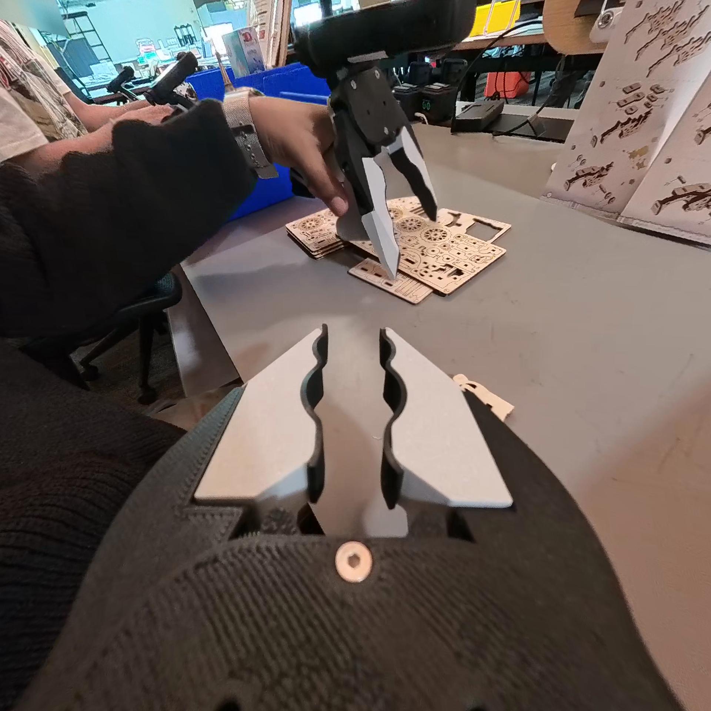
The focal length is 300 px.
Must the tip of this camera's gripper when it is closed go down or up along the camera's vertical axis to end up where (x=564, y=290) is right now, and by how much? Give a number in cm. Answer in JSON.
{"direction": "up", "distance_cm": 4.1}

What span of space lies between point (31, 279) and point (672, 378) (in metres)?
0.468

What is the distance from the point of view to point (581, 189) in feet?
1.067

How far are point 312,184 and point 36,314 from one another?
26.1 centimetres

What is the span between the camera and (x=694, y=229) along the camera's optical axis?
0.261 metres

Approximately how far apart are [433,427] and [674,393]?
0.653 ft

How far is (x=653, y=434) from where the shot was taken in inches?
6.56

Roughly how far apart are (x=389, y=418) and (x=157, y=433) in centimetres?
18.6

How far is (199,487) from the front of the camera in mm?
65

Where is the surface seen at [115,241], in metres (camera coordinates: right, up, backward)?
(-0.208, 0.099, -0.259)

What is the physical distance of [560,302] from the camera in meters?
0.243

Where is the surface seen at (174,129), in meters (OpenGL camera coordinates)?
(-0.151, 0.188, -0.249)

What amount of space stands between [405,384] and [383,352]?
3.3 cm

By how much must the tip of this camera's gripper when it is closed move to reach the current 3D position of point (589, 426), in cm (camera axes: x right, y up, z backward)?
(13.7, -5.6, -2.2)

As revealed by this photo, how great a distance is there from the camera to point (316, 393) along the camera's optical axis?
10.6 centimetres

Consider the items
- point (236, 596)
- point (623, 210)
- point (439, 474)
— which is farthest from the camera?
point (623, 210)

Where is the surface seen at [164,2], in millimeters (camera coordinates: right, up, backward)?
(-2567, 4748, -4011)

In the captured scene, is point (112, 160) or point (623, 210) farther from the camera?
point (623, 210)

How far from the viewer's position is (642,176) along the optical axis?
0.926 ft

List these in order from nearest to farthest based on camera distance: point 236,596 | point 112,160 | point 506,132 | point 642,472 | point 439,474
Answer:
point 236,596, point 439,474, point 642,472, point 112,160, point 506,132

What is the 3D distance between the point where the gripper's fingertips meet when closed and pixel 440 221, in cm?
26.5

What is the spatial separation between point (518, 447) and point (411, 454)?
0.027 meters

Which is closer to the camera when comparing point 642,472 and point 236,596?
point 236,596

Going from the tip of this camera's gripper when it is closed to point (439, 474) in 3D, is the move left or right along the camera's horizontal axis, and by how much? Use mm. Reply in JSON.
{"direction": "right", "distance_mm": 19}

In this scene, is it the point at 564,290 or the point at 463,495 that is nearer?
the point at 463,495

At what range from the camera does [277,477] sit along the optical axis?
67mm

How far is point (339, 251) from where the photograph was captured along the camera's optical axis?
346 millimetres
